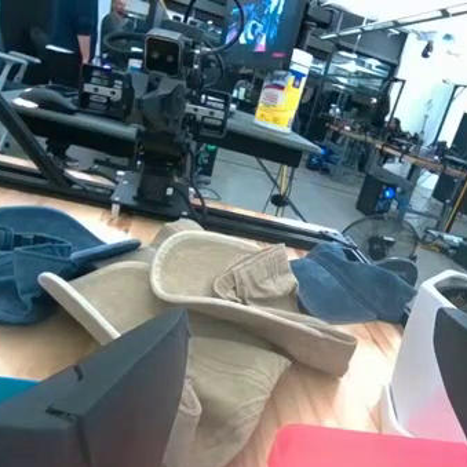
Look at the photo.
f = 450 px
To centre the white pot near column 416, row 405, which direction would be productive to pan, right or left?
right

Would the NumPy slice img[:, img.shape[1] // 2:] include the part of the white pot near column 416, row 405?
yes

